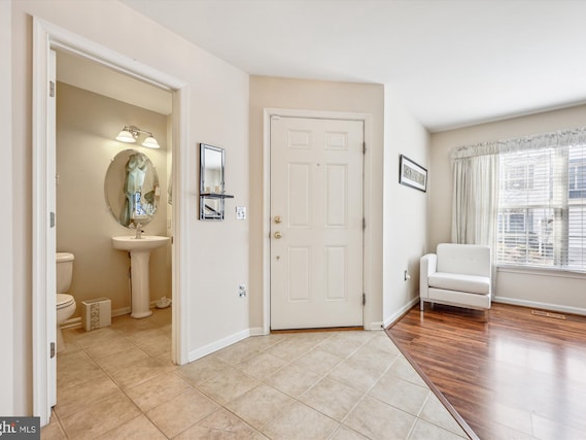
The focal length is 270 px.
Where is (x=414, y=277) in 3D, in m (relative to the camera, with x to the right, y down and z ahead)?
(1.72, 0.81, 3.79)

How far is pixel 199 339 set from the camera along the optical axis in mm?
2262

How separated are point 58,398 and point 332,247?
232 centimetres

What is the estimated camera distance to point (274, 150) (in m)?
2.71

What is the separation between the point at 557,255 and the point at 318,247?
317 cm

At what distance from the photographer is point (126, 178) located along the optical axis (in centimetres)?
335

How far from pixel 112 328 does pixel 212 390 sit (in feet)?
5.59

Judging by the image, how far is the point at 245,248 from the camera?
2.66 metres

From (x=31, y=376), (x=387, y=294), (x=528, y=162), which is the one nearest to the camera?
(x=31, y=376)

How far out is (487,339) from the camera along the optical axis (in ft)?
8.54

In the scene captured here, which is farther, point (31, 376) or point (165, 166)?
point (165, 166)

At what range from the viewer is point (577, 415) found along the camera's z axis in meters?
1.54

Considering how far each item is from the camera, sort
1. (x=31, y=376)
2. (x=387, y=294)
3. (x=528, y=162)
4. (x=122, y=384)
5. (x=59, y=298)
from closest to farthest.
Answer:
1. (x=31, y=376)
2. (x=122, y=384)
3. (x=59, y=298)
4. (x=387, y=294)
5. (x=528, y=162)

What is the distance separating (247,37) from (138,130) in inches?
80.0

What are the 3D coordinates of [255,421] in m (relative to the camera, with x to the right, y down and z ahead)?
(-0.20, 1.12, 1.52)

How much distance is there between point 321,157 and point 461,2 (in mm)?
1518

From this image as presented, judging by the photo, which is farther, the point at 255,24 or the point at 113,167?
the point at 113,167

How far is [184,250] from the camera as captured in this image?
2.16m

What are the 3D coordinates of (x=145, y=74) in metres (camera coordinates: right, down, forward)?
(-1.05, -1.04, 1.97)

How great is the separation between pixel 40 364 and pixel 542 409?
2873mm

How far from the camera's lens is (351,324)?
283cm

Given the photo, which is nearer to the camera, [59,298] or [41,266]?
[41,266]

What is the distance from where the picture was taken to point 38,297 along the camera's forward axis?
1482mm
